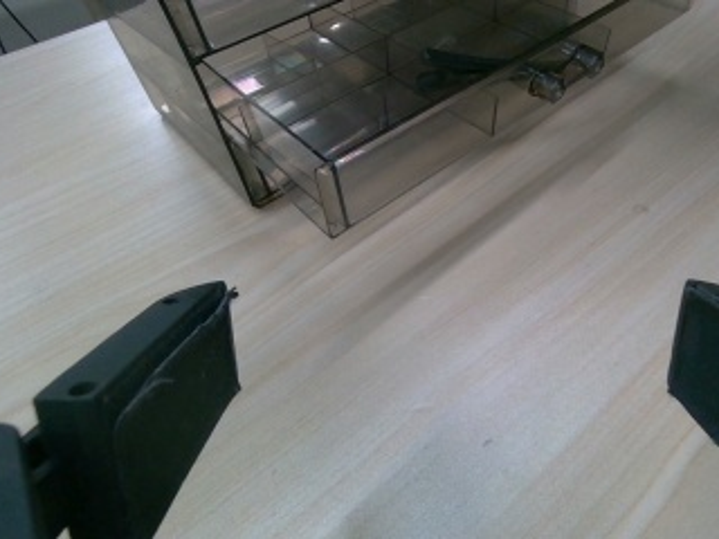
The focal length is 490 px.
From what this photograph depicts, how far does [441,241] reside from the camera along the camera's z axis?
202 mm

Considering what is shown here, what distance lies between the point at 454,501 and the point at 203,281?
132 mm

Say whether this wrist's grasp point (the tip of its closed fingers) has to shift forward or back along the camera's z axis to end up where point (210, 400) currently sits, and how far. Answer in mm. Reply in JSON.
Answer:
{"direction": "back", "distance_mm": 27}

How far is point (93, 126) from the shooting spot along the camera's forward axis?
0.304 m

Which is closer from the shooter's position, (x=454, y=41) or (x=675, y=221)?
(x=675, y=221)

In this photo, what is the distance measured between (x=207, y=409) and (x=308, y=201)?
96 millimetres

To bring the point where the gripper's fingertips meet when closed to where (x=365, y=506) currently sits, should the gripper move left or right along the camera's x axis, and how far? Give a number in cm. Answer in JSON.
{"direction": "left", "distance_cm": 1.8}

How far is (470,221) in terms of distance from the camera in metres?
0.207

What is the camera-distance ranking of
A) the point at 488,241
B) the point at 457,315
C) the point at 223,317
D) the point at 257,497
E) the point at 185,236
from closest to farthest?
the point at 223,317 < the point at 257,497 < the point at 457,315 < the point at 488,241 < the point at 185,236

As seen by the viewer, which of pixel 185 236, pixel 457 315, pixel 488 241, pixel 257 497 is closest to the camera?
pixel 257 497

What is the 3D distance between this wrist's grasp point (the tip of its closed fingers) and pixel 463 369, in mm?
59

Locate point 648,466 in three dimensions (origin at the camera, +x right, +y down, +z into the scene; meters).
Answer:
(0.083, 0.057, 0.132)

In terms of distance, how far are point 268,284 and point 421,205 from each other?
0.246ft

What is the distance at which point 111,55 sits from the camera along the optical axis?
0.366 m

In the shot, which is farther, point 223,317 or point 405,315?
point 405,315

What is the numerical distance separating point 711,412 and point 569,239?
13.1cm

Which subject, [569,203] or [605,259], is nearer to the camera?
[605,259]

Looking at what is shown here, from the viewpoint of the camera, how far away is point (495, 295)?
7.10 inches

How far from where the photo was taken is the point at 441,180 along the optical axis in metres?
0.227

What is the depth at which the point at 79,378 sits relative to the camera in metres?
0.065

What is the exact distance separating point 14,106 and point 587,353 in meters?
0.371

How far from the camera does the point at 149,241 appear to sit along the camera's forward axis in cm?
23.1

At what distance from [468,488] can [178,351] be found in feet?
0.325

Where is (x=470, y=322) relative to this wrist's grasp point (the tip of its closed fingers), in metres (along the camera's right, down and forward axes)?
(0.020, 0.012, 0.063)

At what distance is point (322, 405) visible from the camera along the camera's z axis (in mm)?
164

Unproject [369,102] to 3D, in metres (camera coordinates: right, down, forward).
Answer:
(0.005, -0.081, 0.235)

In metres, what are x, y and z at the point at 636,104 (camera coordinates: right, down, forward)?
(0.145, -0.087, 0.242)
